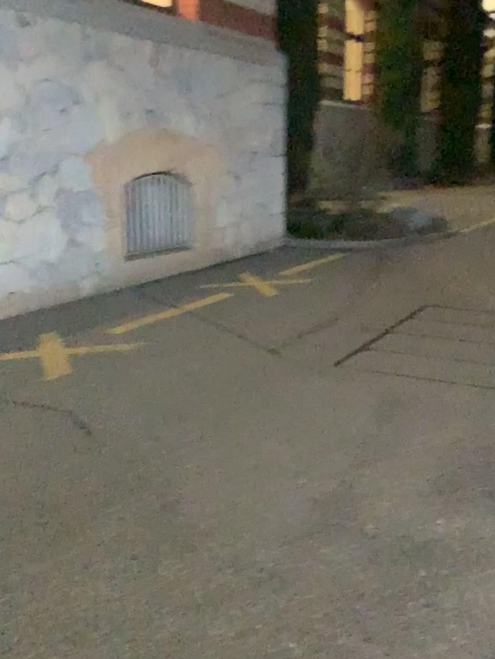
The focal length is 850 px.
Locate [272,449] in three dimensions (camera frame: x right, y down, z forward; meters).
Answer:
(0.12, 0.56, 3.96)

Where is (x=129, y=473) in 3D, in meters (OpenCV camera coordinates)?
(-0.51, 0.63, 3.72)

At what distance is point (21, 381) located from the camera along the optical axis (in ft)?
16.0

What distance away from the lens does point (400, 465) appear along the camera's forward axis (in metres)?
3.80

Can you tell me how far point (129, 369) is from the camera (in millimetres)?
4978

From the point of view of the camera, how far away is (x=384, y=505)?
3.42 meters

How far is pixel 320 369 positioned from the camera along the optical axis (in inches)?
195

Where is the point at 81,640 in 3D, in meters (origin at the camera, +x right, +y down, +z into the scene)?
(-0.50, 0.93, 2.55)

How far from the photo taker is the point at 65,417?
4343 millimetres

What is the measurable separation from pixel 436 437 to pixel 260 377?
45.4 inches

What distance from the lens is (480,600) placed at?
2726 mm

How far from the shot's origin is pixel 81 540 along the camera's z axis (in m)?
3.15

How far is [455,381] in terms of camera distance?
4768mm
